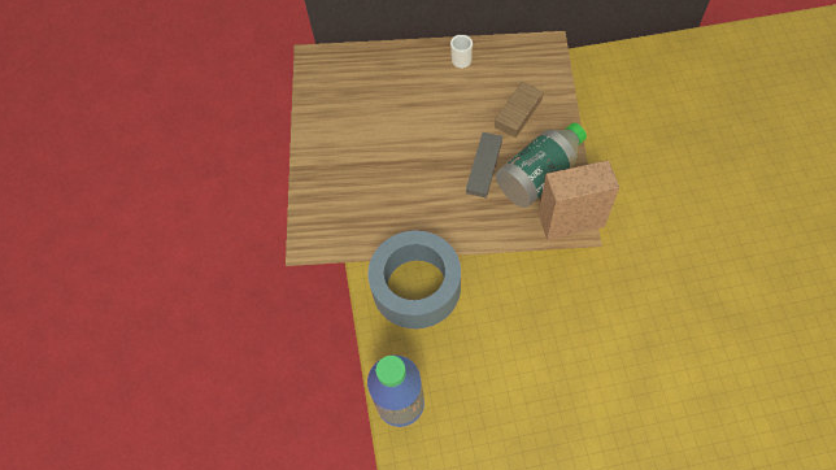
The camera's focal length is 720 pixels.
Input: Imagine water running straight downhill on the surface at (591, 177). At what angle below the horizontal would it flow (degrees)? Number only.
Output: 0
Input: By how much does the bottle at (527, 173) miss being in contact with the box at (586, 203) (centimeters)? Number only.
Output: 0.9
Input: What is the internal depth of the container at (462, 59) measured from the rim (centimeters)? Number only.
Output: 3.2
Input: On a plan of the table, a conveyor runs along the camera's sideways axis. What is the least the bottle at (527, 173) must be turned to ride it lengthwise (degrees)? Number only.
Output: 43
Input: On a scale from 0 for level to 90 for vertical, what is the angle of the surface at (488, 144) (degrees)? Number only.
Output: 0
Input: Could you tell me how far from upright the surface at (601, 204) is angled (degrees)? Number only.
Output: 0
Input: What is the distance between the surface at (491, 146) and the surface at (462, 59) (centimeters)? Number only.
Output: 15.4
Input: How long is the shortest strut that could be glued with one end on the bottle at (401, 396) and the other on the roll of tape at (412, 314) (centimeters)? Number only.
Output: 6.5
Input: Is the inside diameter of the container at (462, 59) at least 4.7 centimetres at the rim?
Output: no
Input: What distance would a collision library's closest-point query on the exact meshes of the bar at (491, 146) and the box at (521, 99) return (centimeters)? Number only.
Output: 1.3
